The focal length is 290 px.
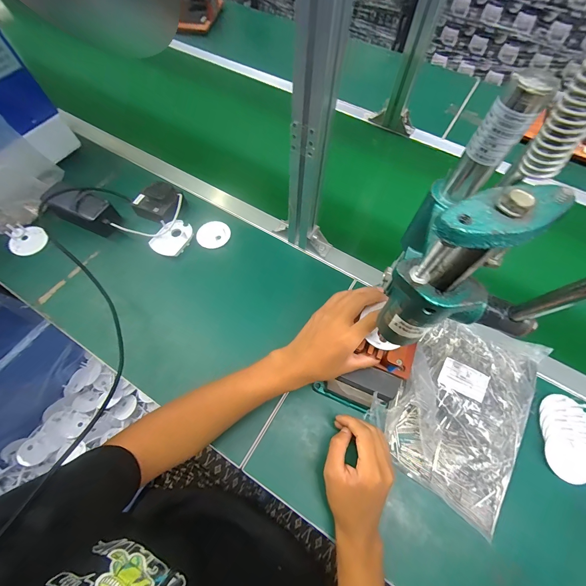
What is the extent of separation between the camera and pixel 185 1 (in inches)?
35.51

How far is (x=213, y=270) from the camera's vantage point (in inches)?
21.52

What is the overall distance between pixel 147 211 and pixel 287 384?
44.4 centimetres

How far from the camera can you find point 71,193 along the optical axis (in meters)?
0.533

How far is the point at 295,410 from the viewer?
0.431m

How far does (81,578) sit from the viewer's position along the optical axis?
20.9 centimetres

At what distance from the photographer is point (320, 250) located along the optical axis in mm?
548

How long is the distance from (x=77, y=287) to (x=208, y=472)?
0.400m

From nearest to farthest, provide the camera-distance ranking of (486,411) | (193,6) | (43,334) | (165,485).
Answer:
(486,411)
(165,485)
(43,334)
(193,6)

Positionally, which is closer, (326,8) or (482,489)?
(326,8)

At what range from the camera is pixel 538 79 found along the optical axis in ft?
5.329

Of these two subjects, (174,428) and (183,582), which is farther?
(174,428)

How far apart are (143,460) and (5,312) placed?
85.4 cm

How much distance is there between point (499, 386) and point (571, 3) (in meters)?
2.021

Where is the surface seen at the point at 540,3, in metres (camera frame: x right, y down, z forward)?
(1.180, -1.380, 1.393)

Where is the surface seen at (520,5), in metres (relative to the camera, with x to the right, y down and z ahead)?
(1.118, -1.411, 1.437)

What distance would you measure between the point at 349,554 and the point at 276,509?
244 mm

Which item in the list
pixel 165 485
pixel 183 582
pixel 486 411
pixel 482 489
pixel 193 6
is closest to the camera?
pixel 183 582

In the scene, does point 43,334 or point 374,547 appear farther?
point 43,334

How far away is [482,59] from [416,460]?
2.193m

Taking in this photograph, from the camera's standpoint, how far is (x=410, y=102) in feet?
2.240

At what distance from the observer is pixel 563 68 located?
60.31 inches

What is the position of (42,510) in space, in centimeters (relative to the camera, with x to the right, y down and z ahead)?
(-20.6, 17.9, 24.0)
